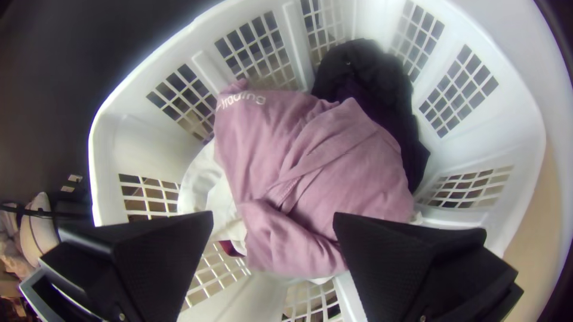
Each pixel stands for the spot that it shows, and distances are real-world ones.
measured distance point x=370, y=39 to point x=422, y=89	14.3 centimetres.
Euclidean point x=246, y=46–point x=235, y=140	15.5 centimetres.
point x=178, y=182 to point x=283, y=39 straight line	30.0 centimetres.
